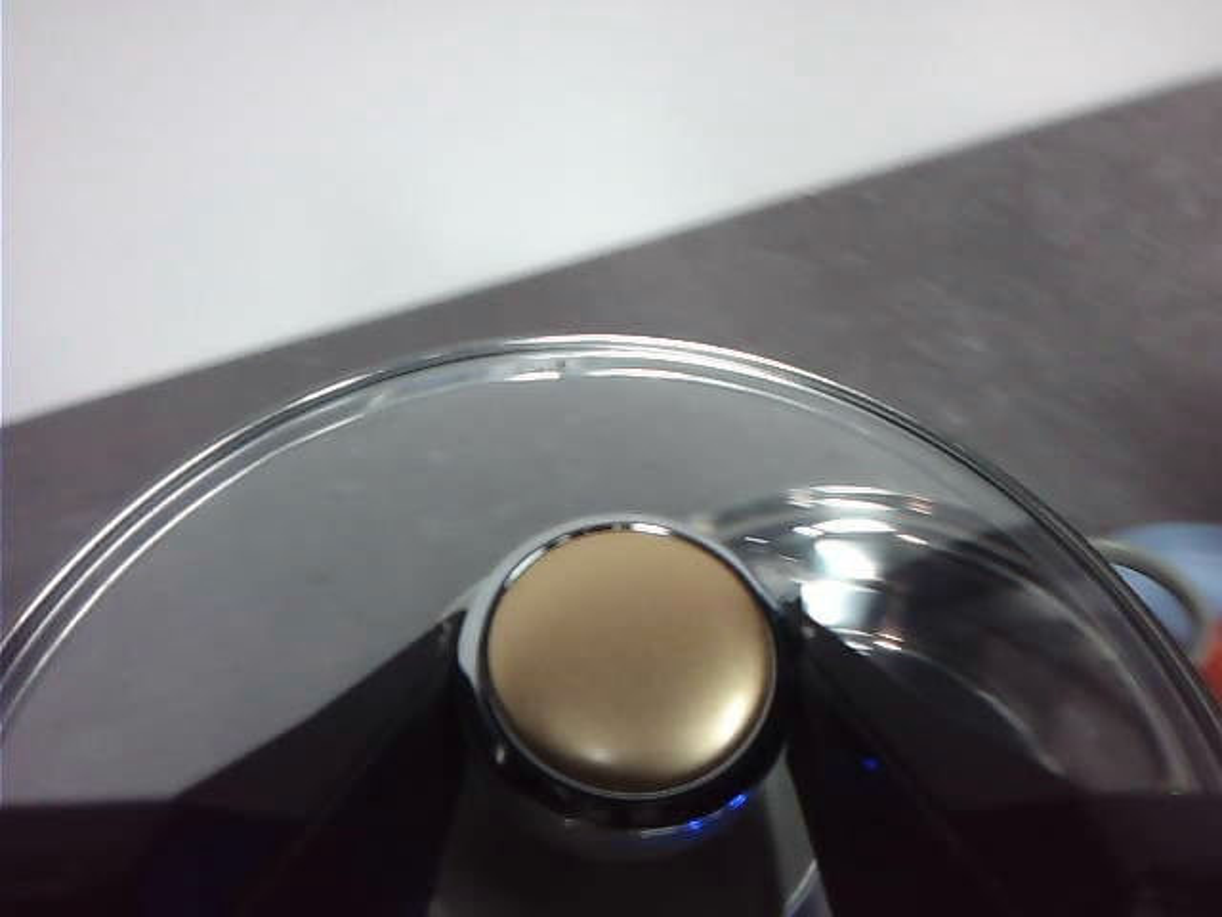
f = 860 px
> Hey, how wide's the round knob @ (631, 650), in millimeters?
35 mm wide.
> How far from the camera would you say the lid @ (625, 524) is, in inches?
4 in from the camera.
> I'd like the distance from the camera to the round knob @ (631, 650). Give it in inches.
It's roughly 4 in from the lens.
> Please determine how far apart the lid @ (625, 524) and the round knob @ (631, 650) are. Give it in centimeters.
It comes to 2 cm.
